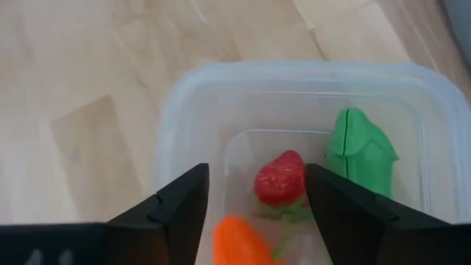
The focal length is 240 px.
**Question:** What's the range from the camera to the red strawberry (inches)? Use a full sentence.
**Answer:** The red strawberry is at a depth of 4.8in.

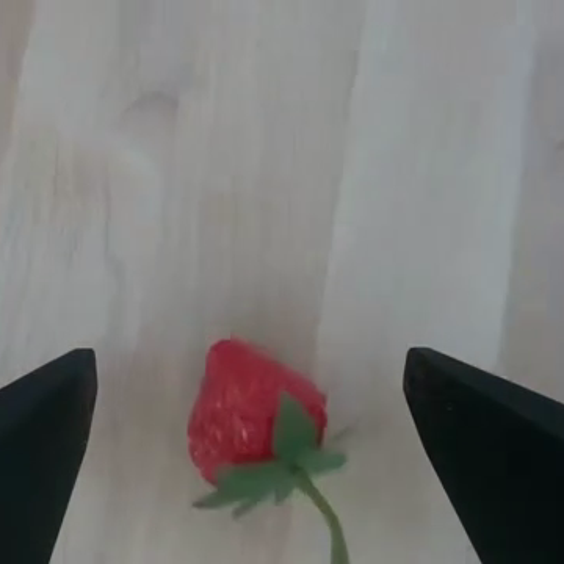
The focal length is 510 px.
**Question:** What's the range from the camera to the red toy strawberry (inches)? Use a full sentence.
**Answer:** The red toy strawberry is at a depth of 4.7in.

